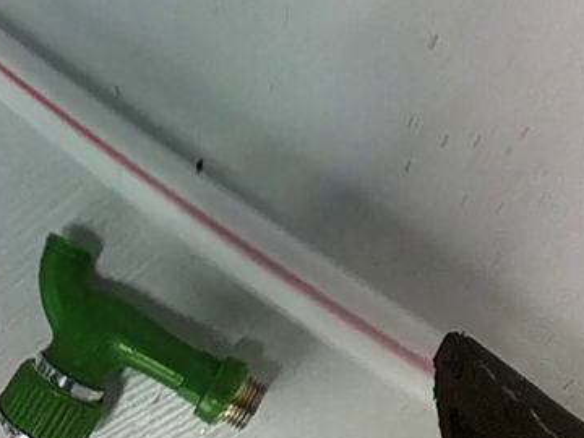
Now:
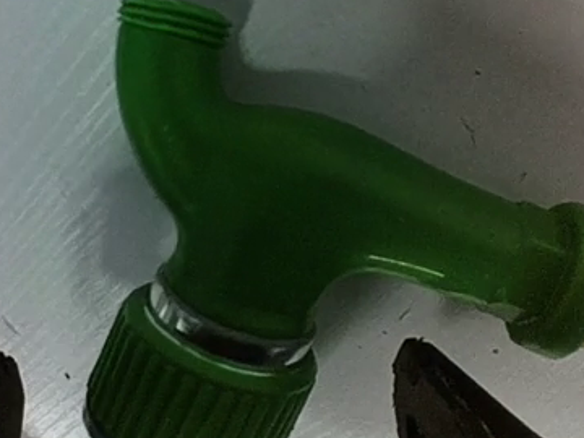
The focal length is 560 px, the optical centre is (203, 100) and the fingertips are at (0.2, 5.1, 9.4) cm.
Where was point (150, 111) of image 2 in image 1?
[50, 285]
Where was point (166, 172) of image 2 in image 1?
[53, 309]
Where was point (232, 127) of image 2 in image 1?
[82, 297]
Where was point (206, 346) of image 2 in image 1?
[60, 384]
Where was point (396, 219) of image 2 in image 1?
[145, 348]
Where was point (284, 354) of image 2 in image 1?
[93, 394]
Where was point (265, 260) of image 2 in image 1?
[88, 354]
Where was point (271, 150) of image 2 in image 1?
[96, 309]
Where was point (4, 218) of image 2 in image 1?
out of view
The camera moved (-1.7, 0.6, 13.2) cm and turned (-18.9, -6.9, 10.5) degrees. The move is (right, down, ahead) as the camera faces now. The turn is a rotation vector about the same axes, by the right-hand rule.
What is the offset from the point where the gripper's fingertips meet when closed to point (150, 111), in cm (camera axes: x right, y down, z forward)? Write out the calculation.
Match in image 1: (50, 285)
Lens distortion: too large to triangulate
Estimated depth ≈ 8.8 cm
Right of the camera = (x − centre x) × depth ÷ focal length = (150 − 203) × 8.8 ÷ 560 = -0.8 cm
Down from the camera = (y − centre y) × depth ÷ focal length = (111 − 100) × 8.8 ÷ 560 = 0.2 cm
From the fingertips = (right, down, depth) − fingertips = (-0.8, 0.2, 8.8) − (0.2, 5.1, 9.4) = (-1.0, -4.9, -0.6) cm
Is that point where the fingertips would close? no
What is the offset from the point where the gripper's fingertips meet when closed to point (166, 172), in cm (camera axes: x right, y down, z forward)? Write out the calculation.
Match in image 1: (53, 309)
Lens distortion: too large to triangulate
Estimated depth ≈ 8.7 cm
Right of the camera = (x − centre x) × depth ÷ focal length = (166 − 203) × 8.7 ÷ 560 = -0.6 cm
Down from the camera = (y − centre y) × depth ÷ focal length = (172 − 100) × 8.7 ÷ 560 = 1.1 cm
From the fingertips = (right, down, depth) − fingertips = (-0.6, 1.1, 8.7) − (0.2, 5.1, 9.4) = (-0.8, -4.0, -0.7) cm
Is that point where the fingertips would close? no
